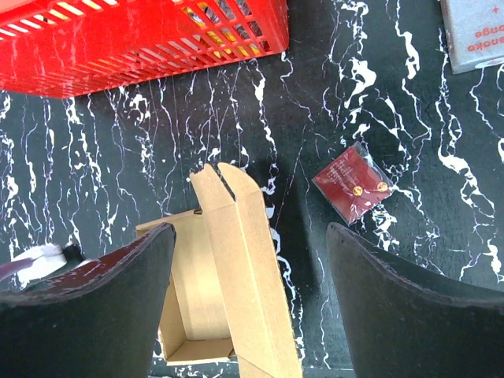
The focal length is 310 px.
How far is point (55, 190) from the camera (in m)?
0.514
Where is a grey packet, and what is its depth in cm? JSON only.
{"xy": [472, 32], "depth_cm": 29.7}
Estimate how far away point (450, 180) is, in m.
0.330
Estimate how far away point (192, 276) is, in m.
0.433
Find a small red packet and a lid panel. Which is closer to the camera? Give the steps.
Small red packet: pixel (353, 183), depth ≈ 35.7 cm
Lid panel: pixel (248, 268), depth ≈ 29.2 cm
Comparison: 29.2 < 35.7
Answer: lid panel
